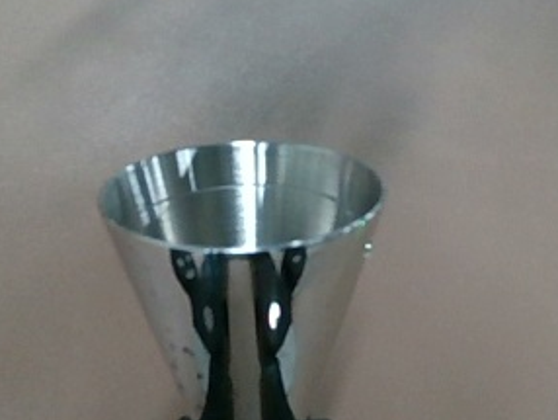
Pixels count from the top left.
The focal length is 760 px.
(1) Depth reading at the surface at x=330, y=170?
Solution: The photo places the surface at x=330, y=170 at a depth of 140 millimetres.
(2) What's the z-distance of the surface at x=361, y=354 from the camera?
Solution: The distance from the camera to the surface at x=361, y=354 comes out to 273 millimetres.
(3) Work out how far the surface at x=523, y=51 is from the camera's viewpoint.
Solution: The estimated depth of the surface at x=523, y=51 from the camera is 432 millimetres.
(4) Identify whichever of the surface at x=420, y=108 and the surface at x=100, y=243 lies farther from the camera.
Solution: As for the surface at x=420, y=108 and the surface at x=100, y=243, the farther away is the surface at x=420, y=108.
